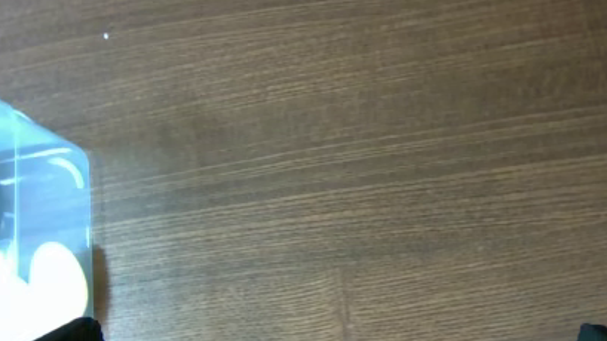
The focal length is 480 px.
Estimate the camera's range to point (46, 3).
Estimated at 34.2 centimetres.
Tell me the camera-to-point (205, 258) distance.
About 27.7 centimetres from the camera.
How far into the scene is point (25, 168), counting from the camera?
Around 31.1 centimetres.
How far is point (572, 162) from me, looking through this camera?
Maybe 25.1 centimetres.
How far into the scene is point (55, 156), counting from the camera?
Around 30.9 centimetres.
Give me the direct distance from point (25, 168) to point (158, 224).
Roughly 9.7 centimetres.
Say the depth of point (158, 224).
I'd say 28.8 centimetres.
